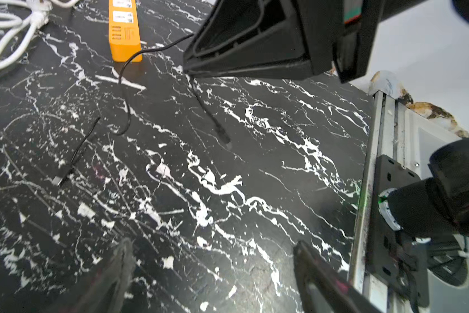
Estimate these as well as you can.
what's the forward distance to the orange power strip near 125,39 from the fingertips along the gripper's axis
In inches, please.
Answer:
11.4 in
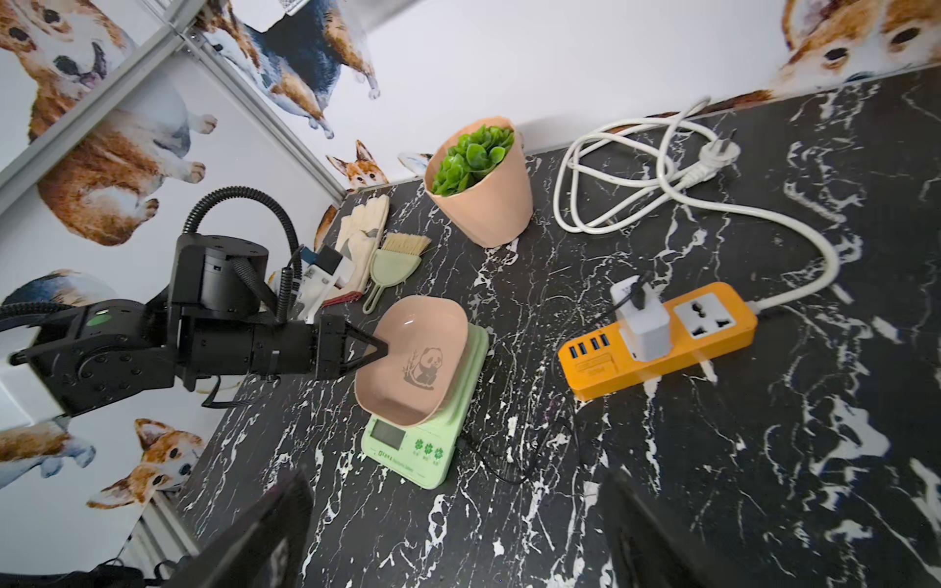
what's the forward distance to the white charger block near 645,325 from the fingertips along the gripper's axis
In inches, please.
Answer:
6.4 in
